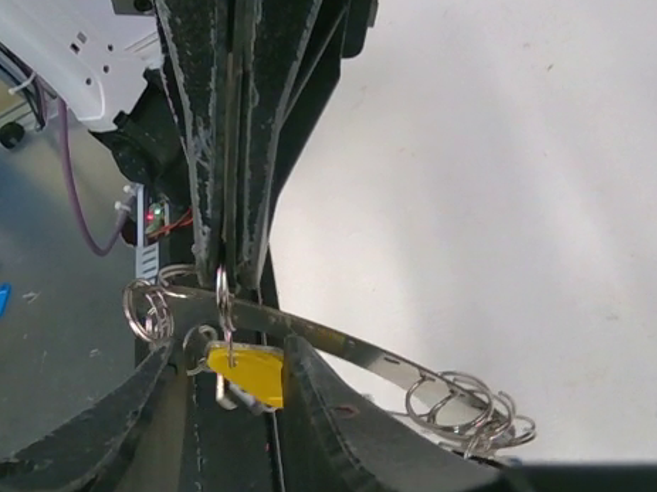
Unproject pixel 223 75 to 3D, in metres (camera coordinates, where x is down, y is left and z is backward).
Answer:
(-0.037, 0.023, -0.133)

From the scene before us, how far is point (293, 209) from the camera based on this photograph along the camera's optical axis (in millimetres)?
578

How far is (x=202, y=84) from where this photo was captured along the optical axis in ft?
0.44

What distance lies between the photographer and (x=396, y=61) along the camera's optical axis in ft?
2.04

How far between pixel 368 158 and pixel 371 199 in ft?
0.15

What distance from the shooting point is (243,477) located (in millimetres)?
462

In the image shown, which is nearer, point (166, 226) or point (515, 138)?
point (515, 138)

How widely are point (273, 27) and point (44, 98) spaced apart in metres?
0.83

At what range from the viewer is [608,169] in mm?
482

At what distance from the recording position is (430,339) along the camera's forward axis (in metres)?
0.46

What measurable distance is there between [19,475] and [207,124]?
9.0 cm

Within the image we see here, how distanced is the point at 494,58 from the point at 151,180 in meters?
0.34

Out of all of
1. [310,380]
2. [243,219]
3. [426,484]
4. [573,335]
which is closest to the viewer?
[426,484]

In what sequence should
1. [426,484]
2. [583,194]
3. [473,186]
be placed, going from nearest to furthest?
[426,484] → [583,194] → [473,186]

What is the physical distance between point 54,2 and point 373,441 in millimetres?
486

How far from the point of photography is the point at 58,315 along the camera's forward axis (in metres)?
0.63

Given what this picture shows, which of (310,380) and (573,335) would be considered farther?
(573,335)

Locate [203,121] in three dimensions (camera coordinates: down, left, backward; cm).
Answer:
(-2.8, 2.8, -13.6)

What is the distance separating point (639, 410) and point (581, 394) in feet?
0.10

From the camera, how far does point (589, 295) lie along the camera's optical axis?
0.44 meters

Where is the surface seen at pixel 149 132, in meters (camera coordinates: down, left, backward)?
(-0.109, 0.172, -0.572)

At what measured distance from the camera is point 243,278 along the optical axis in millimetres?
151

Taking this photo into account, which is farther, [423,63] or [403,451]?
[423,63]
